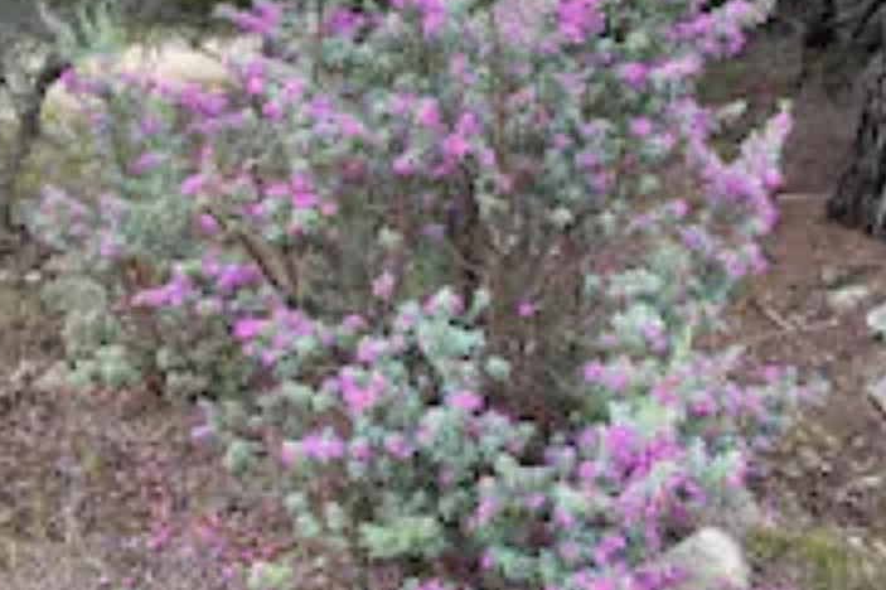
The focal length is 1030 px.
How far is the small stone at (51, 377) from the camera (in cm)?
375.2
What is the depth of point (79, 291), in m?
3.561
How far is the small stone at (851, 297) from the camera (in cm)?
428.5
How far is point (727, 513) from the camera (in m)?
2.752
